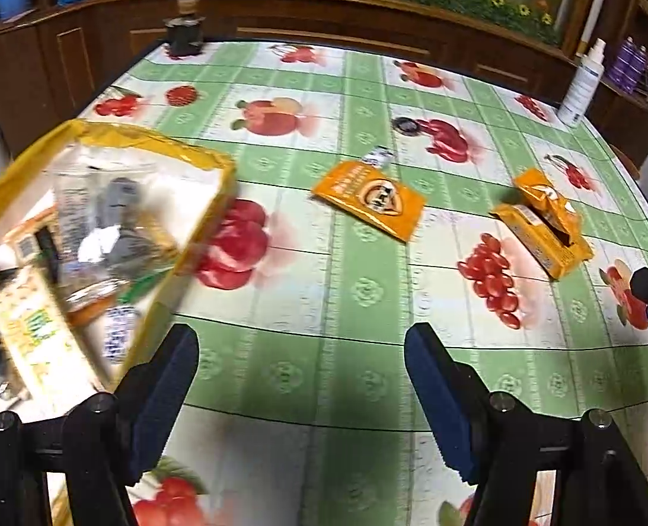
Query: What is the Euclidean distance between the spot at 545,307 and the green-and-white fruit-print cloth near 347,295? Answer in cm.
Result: 17.3 cm
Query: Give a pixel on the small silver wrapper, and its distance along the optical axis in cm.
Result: 376,154, 33.5 cm
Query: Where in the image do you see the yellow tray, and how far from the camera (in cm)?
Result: 206,165, 28.0 cm
